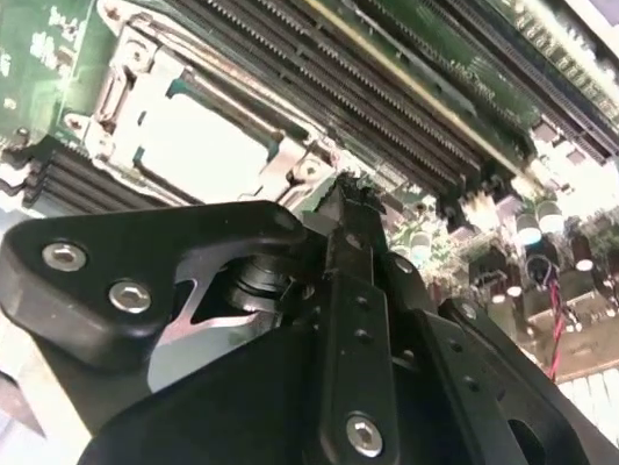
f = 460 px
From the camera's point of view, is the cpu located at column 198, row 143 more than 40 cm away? No.
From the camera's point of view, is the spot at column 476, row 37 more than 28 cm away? No.
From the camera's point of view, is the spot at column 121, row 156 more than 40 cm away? No.
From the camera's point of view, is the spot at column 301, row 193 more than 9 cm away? Yes.
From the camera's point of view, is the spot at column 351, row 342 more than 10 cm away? No.
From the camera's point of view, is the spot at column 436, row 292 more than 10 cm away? Yes.
